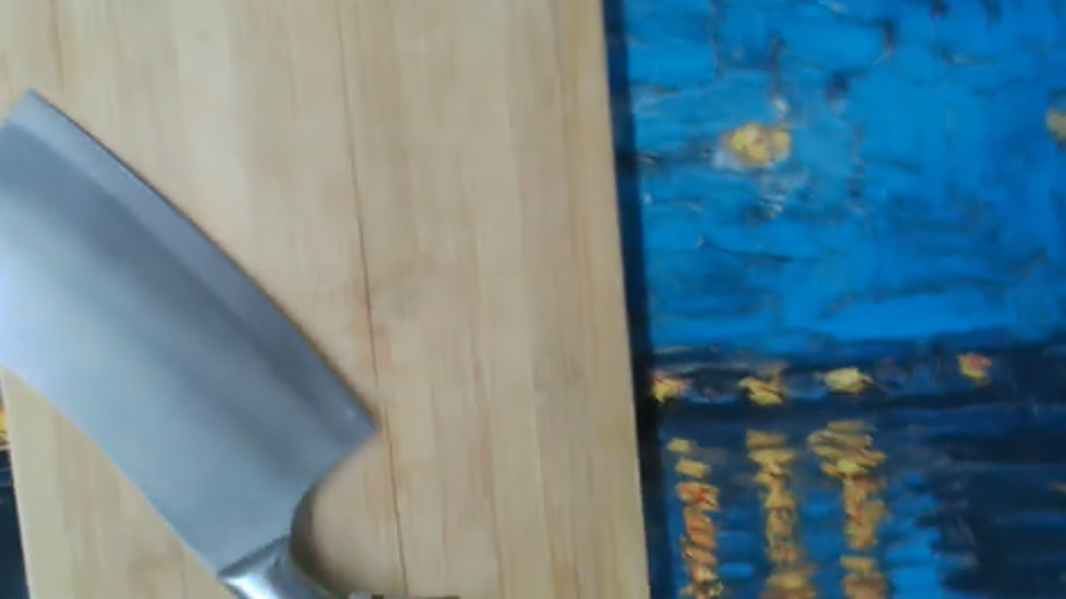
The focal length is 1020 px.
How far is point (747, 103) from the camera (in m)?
0.401
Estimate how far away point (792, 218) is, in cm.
40.6
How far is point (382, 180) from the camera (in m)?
0.378
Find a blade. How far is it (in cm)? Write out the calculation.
Pixel: (57, 264)
Edge pixels: (69, 416), (216, 248)
Apparent size = sqrt((216 - 69)^2 + (416 - 248)^2) = 223 px
Actual size ≈ 8.2 cm
Depth = focal length * actual size / apparent size = 1020 * 8.2 / 223 = 37.5 cm
